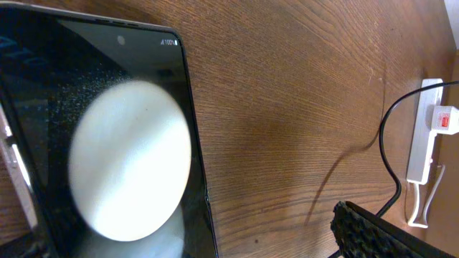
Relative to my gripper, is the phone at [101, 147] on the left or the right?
left
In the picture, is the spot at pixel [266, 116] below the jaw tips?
no
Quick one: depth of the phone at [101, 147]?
78 millimetres
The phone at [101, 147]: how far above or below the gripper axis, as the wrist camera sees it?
32 millimetres up
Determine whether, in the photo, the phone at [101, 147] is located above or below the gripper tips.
above
